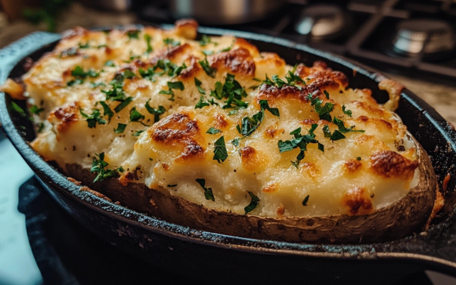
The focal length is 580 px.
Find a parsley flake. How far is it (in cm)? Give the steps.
Location: (299, 143)
Edges: (280, 152), (314, 136)
Apparent size = √((314 − 280)² + (152 − 136)²) = 38 px
Physical size ≈ 1.2 cm
Depth = focal length × physical size / apparent size = 580 × 1.2 / 38 = 18.3 cm
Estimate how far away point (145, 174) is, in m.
0.194
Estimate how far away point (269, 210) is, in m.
0.179
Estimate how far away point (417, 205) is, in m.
0.177
